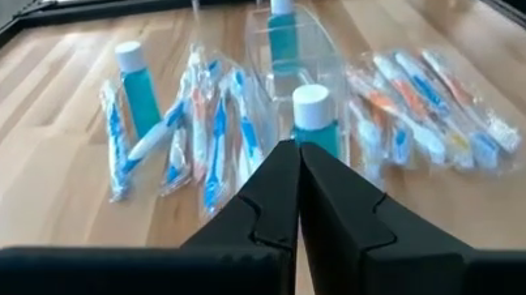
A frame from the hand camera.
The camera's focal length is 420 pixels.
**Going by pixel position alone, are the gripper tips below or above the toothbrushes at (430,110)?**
below

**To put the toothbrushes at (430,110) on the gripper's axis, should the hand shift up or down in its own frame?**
down

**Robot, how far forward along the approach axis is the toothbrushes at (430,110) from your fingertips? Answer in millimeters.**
243 millimeters

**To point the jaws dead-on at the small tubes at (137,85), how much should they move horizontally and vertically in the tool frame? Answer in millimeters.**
left: 114 millimeters / down: 64 millimeters

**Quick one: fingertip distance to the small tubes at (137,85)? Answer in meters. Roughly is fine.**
0.28 meters

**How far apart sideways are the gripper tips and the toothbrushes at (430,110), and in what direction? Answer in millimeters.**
right: 140 millimeters

